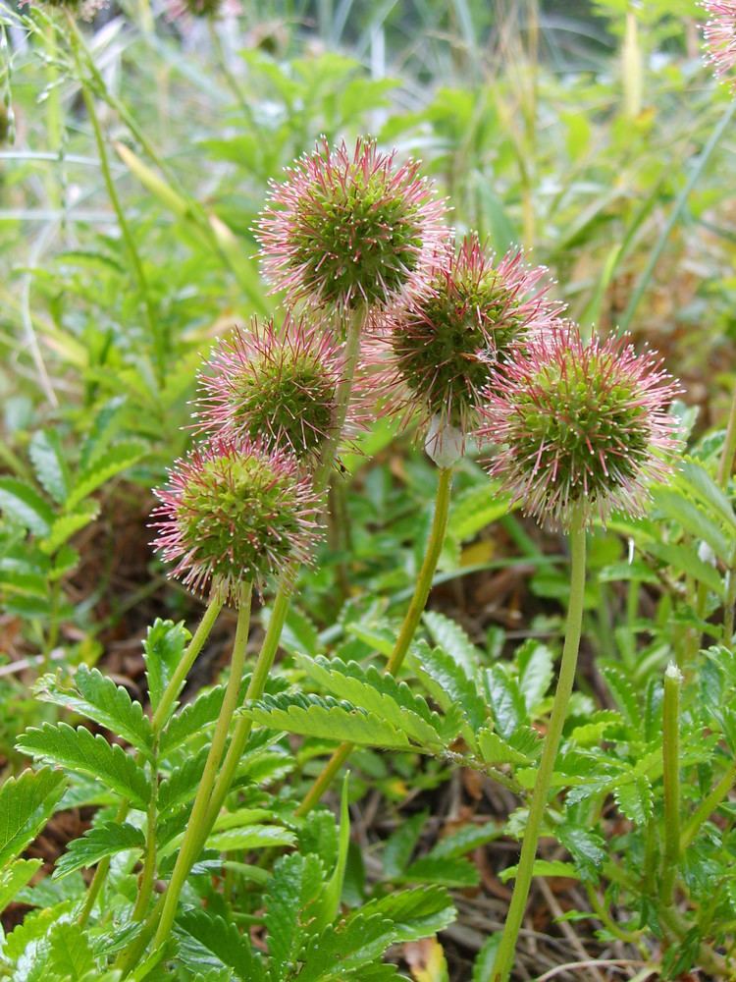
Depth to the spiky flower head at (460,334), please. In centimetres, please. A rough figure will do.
Approximately 19cm.
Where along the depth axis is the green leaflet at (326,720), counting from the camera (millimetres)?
It's about 172mm away.
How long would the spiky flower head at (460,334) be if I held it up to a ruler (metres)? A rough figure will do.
I'd put the spiky flower head at (460,334) at 0.03m.
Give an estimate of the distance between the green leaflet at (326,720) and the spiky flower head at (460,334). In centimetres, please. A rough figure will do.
About 5cm.
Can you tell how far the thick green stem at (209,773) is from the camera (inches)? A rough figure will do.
Around 7in.
